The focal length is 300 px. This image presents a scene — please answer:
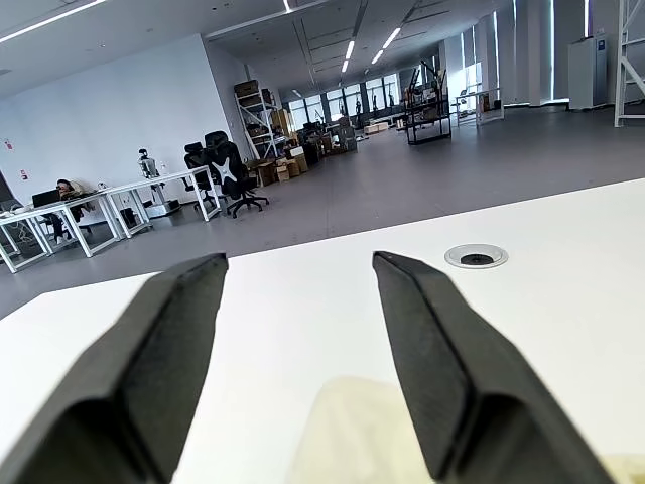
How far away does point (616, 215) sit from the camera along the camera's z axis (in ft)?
1.291

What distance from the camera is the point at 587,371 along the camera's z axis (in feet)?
0.652

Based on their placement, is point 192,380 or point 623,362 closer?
point 192,380

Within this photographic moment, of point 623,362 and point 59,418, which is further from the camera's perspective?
point 623,362

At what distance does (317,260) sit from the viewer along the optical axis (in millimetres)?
483

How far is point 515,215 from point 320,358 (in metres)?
0.390

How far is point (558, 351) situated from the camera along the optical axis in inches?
8.62

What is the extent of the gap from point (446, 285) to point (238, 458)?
19.3 cm

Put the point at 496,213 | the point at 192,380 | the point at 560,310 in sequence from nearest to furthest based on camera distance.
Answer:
the point at 192,380 → the point at 560,310 → the point at 496,213

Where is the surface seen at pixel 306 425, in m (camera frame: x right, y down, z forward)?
(-0.011, 0.113, 0.205)

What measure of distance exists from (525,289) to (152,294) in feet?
1.076

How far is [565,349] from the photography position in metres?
0.220

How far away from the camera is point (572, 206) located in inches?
17.79

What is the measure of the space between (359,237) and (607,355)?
368 millimetres

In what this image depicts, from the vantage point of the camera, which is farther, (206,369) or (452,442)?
(206,369)

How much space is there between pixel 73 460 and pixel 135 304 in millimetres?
28

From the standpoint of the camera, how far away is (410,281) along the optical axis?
7.2cm

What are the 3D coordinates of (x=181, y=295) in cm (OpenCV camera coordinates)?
(-3.2, 0.9, 6.9)

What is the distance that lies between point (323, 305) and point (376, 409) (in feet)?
0.522

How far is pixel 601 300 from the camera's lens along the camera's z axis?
260 millimetres

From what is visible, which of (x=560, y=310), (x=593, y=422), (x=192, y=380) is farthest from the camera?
(x=560, y=310)

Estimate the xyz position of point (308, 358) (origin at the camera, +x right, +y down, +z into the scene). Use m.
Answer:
(-0.013, 0.091, 0.271)

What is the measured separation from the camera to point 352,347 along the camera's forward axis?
0.893 feet
